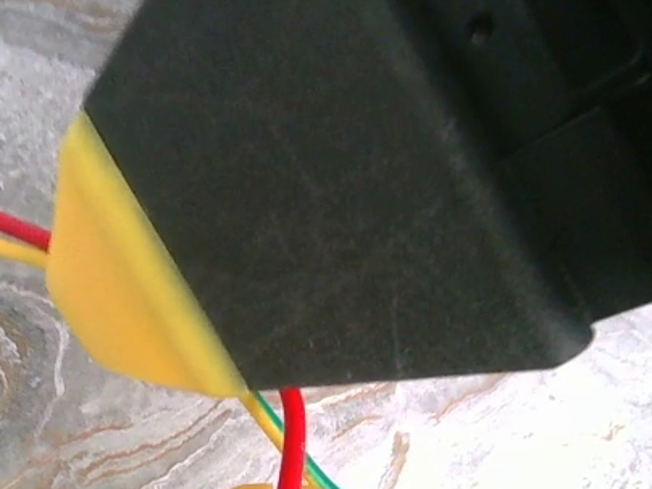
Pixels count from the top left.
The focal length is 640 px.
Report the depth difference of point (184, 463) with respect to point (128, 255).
Point (184, 463) sits 92 millimetres further back.
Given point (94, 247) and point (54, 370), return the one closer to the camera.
Pretty sure it's point (94, 247).
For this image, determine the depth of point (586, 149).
About 62 millimetres from the camera.
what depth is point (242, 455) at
It's roughly 166 millimetres from the lens.
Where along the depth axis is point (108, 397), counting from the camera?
Approximately 159 millimetres.
